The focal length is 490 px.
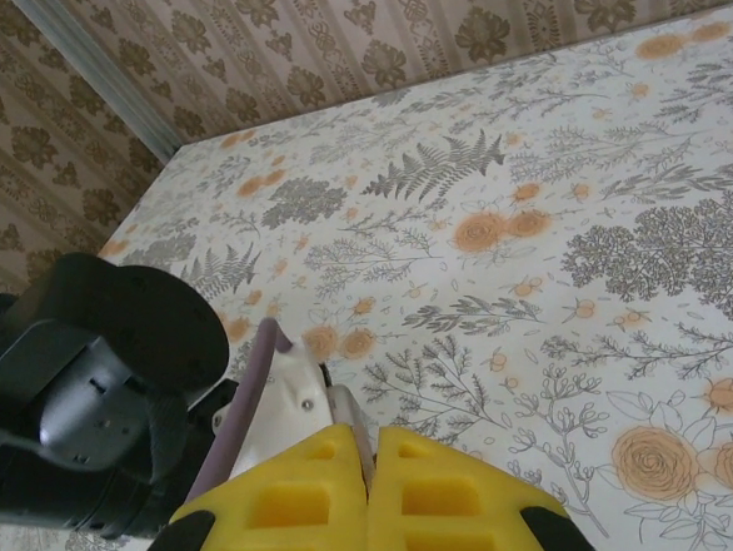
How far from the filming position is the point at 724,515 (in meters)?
0.24

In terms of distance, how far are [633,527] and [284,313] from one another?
32.3cm

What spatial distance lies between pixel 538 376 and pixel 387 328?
12.8 cm

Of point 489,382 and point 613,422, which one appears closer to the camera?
point 613,422

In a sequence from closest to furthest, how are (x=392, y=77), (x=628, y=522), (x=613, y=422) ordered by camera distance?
(x=628, y=522), (x=613, y=422), (x=392, y=77)

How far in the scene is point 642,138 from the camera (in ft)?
1.34

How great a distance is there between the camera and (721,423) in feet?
0.85

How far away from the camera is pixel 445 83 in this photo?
0.61 metres

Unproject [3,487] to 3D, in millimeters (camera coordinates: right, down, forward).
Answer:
(-140, 82, 186)

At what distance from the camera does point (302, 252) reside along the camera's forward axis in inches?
20.57

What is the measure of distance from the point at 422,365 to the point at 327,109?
47.8 cm

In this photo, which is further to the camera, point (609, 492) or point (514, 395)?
point (514, 395)

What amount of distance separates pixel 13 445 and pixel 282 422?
10.8cm

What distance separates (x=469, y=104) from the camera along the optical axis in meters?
0.56

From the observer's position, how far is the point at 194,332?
0.19 m

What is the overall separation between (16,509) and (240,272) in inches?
14.68

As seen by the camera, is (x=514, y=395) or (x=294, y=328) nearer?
(x=514, y=395)

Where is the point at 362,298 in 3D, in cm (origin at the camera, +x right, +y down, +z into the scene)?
(-0.4, 2.1, 43.8)

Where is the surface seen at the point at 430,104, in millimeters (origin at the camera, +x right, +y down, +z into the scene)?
(78, -209, 593)

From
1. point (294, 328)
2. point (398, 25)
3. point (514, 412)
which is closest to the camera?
point (514, 412)

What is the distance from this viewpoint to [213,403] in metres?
0.28

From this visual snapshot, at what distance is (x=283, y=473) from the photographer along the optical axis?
0.240 ft

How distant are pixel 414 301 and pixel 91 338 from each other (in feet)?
0.93
